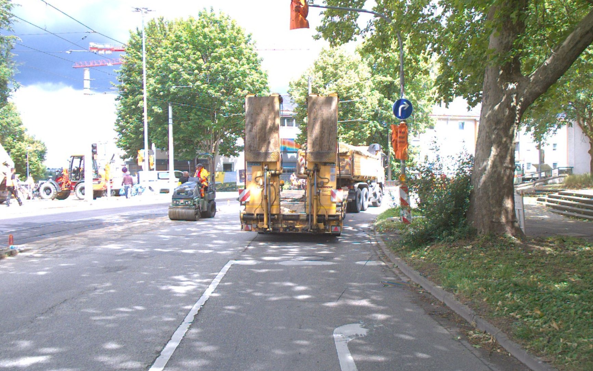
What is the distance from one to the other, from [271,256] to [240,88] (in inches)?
1344

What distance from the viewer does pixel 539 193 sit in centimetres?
2607

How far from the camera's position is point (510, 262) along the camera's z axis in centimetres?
830

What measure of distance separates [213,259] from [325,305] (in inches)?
166

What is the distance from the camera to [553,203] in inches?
836

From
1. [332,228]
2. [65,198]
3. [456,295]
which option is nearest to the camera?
[456,295]

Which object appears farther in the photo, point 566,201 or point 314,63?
point 314,63

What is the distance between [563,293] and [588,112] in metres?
25.6

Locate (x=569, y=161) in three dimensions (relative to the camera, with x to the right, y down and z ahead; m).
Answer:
(18.05, -1.53, 36.44)

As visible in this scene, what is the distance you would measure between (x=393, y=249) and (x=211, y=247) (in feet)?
13.5

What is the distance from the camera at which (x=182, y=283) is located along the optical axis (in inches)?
326

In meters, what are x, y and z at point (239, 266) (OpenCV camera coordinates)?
(-1.02, 1.38, 9.87)

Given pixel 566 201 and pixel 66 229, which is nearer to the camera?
pixel 66 229

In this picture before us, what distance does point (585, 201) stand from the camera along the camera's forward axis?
20.0 m

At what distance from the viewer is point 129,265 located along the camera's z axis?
9.91m

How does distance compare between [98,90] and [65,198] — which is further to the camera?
[65,198]

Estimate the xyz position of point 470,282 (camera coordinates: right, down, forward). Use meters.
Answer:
(2.24, 1.18, 7.10)

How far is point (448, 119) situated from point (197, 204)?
59.5 meters

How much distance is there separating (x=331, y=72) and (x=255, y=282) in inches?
1864

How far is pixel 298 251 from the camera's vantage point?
12.2m

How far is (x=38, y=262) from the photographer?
10.1 metres

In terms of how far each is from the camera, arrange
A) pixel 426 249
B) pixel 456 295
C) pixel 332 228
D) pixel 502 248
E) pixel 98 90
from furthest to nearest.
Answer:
1. pixel 98 90
2. pixel 332 228
3. pixel 426 249
4. pixel 502 248
5. pixel 456 295

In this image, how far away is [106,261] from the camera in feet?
34.1
